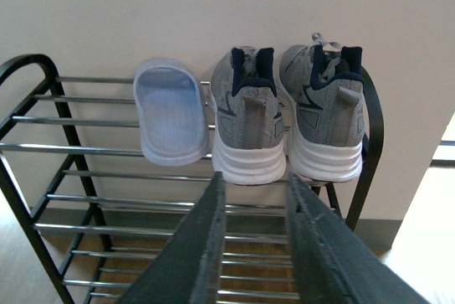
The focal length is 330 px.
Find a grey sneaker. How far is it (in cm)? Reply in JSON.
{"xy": [247, 152], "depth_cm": 31.9}
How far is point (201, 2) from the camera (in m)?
0.489
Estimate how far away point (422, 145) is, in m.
0.635
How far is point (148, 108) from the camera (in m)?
0.430
